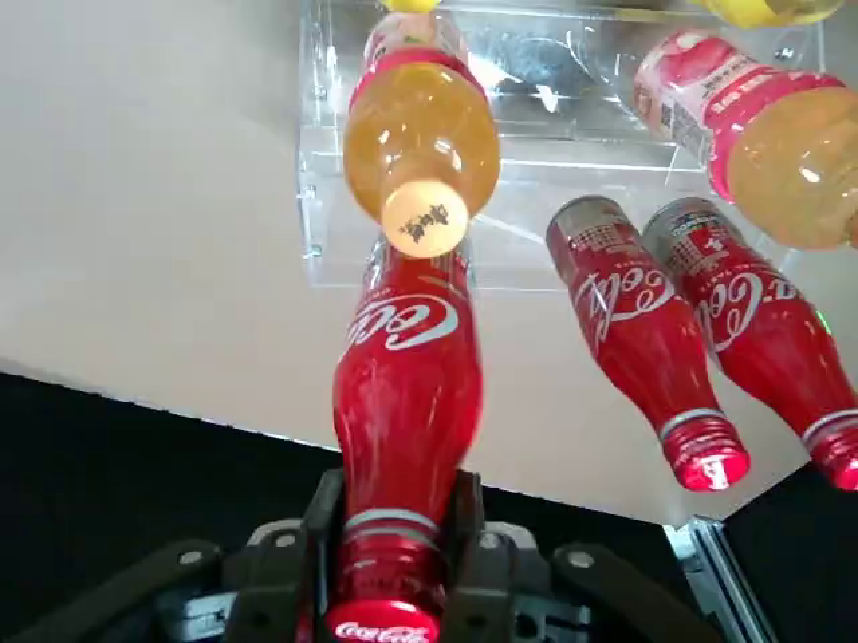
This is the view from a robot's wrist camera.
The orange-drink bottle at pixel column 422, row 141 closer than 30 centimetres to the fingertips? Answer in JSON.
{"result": true}
